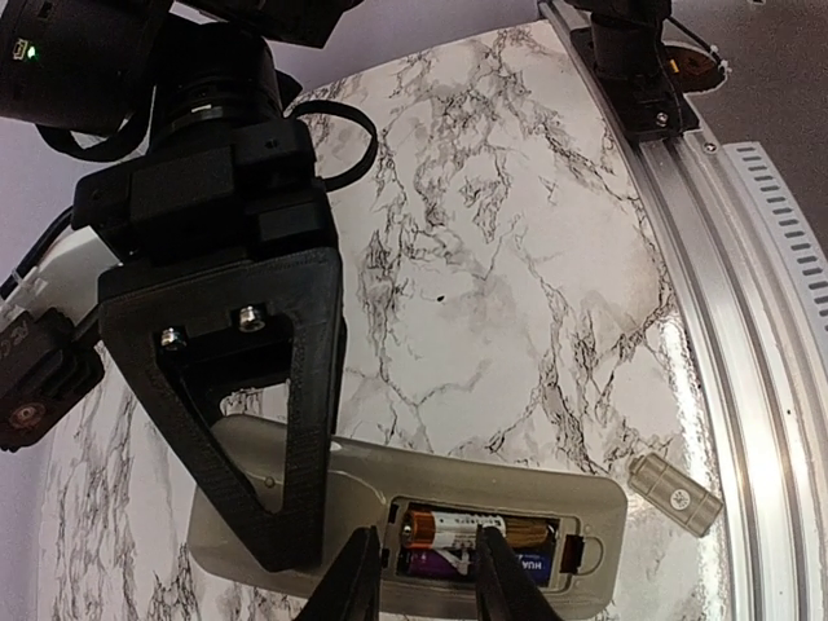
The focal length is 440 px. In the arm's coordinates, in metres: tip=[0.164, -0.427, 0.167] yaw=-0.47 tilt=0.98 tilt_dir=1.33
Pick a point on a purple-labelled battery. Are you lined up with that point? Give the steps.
Purple-labelled battery: at (427, 563)
Going straight down, the gripper lands at: (445, 546)
Offset right in the picture ≈ -0.006 m
Offset up in the picture ≈ -0.004 m
Picture right, in the arm's axes = (cos(yaw), sin(yaw)) = (cos(-0.47), sin(-0.47)) = (0.892, -0.453)
Picture up, in the arm's axes = (-sin(yaw), cos(yaw)) = (0.453, 0.892)
Move = offset right × picture right + offset up × picture up = -0.006 × (0.892, -0.453) + (-0.004) × (0.453, 0.892) = (-0.007, -0.001) m
New position = tip + move = (0.164, -0.427) + (-0.007, -0.001) = (0.157, -0.428) m
Distance to move = √((-0.007)² + (-0.001)²) = 0.007 m
Lined up (within 0.02 m)? 0.007 < 0.02, so yes
